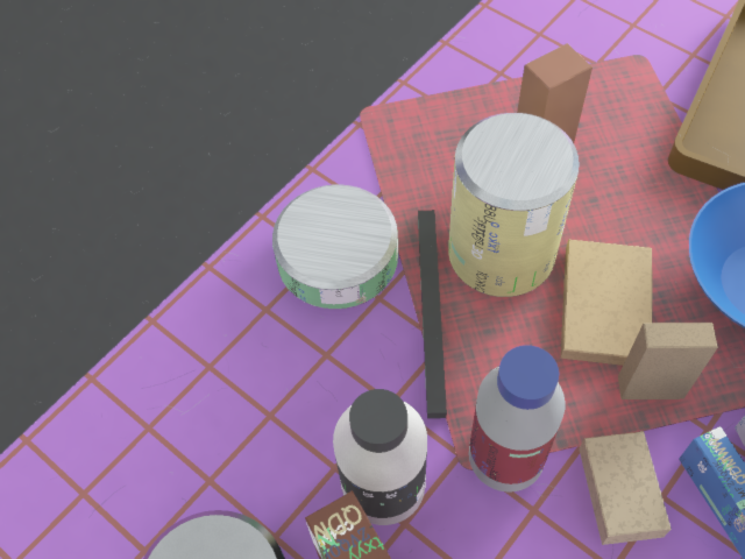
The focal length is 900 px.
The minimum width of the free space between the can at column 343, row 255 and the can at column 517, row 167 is 0.04m.
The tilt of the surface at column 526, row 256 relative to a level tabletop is 90 deg.
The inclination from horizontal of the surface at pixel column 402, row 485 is 89 deg.
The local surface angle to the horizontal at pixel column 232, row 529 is 0 deg.
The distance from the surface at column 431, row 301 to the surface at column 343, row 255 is 0.07m.
